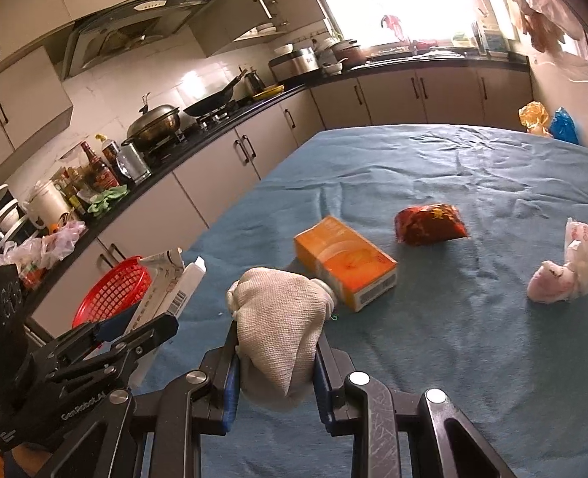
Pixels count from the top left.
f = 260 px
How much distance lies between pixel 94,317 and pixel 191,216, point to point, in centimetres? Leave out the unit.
66.7

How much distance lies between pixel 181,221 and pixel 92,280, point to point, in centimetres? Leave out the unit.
43.0

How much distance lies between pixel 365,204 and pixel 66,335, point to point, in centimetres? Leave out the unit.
35.7

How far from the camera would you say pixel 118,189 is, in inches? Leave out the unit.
33.2

